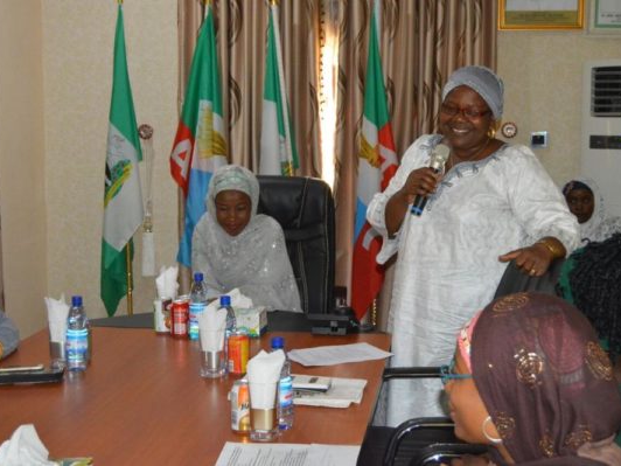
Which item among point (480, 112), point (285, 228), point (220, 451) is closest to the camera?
point (220, 451)

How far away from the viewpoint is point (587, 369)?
139 centimetres

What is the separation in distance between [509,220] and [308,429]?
1.16 m

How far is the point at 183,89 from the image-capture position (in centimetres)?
473

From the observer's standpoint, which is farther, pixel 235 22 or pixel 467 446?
pixel 235 22

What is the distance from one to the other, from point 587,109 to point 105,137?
2.61 m

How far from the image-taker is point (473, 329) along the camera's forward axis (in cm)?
153

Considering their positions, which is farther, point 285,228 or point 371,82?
point 371,82

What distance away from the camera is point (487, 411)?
4.88 feet

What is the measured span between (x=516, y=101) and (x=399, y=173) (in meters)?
1.87

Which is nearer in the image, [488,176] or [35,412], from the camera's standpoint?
[35,412]

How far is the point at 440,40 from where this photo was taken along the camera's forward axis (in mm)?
4546

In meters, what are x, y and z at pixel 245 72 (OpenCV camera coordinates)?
(-0.34, -0.84, 4.70)

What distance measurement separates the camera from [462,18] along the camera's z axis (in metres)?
4.53

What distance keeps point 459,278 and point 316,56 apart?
212cm

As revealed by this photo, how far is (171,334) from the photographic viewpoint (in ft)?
9.55

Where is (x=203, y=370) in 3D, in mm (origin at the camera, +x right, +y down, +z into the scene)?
(-294, 379, 2465)

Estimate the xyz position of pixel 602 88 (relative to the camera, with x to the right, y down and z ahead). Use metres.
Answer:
(1.49, -0.74, 4.58)

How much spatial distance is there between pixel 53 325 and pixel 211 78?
233cm

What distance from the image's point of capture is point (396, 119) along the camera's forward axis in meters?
4.62

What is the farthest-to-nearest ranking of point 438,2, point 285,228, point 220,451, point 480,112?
point 438,2 → point 285,228 → point 480,112 → point 220,451

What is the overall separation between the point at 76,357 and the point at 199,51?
8.03 ft

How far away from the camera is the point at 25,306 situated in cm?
491
